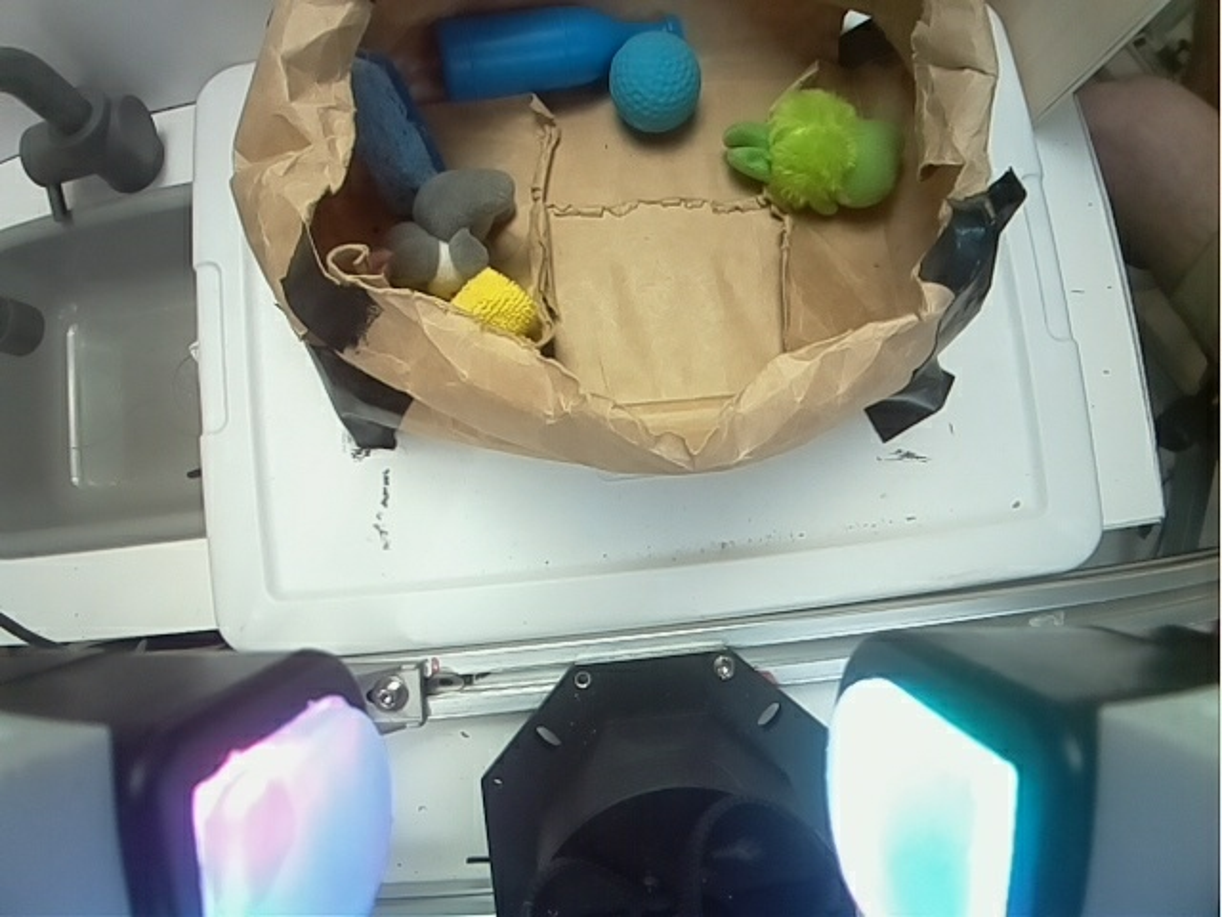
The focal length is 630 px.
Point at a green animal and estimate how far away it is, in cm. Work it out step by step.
Position in the image: (818, 153)
Edges: (753, 122), (888, 193)
Apparent span = √((888 − 753)² + (193 − 122)²) = 153 px
Real span ≈ 6.5 cm
Depth = focal length × real span / apparent span = 630 × 6.5 / 153 = 26.8 cm
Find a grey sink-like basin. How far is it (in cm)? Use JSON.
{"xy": [96, 421], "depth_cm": 34.6}
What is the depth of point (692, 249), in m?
0.281
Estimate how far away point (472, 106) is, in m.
0.291
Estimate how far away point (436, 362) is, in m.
0.168
